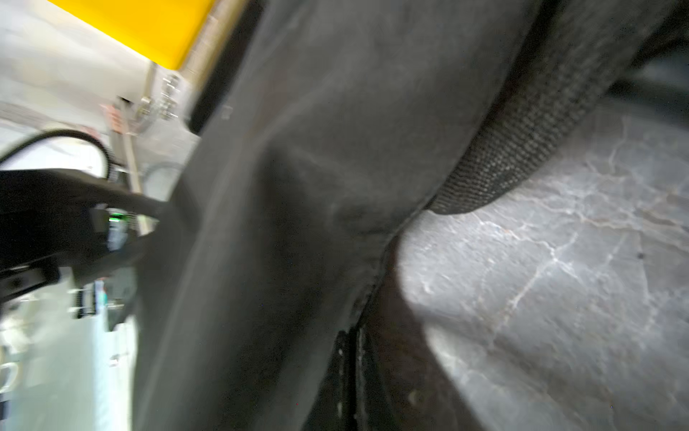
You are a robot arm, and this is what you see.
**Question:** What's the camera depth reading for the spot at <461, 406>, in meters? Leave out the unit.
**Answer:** 0.090

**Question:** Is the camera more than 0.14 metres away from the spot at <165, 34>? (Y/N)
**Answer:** Y

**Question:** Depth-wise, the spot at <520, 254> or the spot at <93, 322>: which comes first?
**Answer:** spot at <520, 254>

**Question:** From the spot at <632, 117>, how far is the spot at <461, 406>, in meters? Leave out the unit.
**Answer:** 0.109

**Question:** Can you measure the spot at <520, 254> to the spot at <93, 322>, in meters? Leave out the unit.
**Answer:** 0.449

